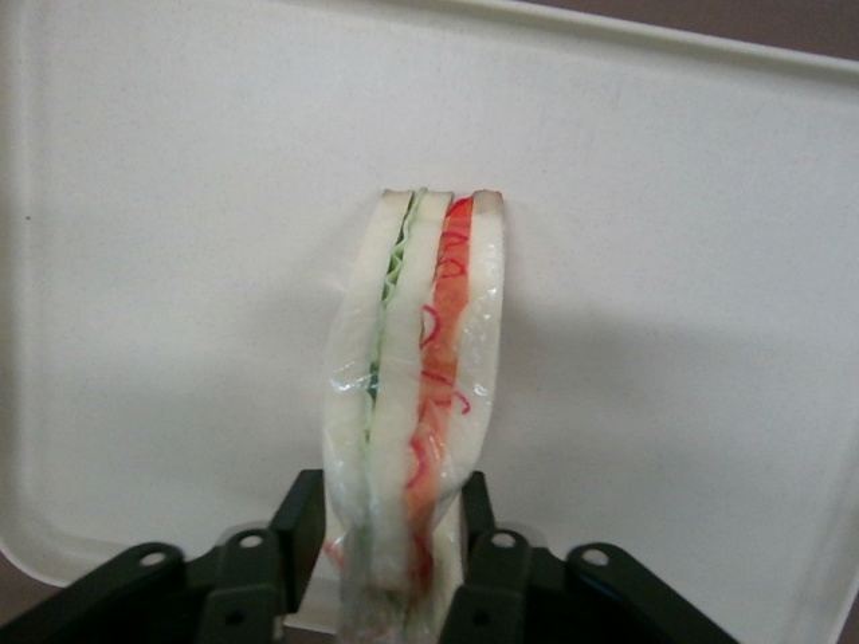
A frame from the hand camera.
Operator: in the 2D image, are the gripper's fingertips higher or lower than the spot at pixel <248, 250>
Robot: lower
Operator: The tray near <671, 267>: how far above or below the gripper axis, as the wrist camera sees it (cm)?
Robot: 6.9 up
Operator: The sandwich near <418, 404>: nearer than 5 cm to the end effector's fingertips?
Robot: yes
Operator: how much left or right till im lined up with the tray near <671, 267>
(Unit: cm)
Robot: 10.6 to the right
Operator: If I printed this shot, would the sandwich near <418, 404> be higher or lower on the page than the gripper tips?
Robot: higher
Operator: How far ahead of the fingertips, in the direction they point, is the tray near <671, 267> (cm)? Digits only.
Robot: 5.2
